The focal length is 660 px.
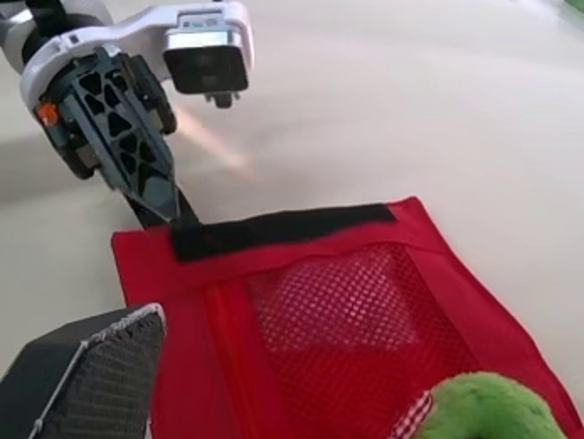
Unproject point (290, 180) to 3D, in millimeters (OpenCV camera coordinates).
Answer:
(-1, -23, 403)

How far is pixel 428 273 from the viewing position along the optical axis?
329mm

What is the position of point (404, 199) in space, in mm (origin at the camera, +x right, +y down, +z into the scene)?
(67, -12, 388)

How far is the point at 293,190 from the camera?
1.299 feet

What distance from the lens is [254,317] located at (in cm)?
30.8

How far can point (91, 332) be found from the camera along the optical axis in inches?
3.12

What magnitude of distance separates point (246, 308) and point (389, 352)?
0.234 feet

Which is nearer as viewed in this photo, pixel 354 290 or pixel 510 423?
pixel 510 423

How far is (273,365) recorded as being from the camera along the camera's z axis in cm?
28.6

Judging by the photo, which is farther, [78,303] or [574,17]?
[574,17]

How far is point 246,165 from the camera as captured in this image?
0.41m

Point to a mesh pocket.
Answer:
(344,332)

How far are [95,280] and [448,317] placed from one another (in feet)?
0.58

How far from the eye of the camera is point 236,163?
41.5 cm

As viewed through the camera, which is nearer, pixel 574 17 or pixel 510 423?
pixel 510 423

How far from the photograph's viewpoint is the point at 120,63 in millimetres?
343

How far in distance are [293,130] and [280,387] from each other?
0.22 m

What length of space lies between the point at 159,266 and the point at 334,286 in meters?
0.09
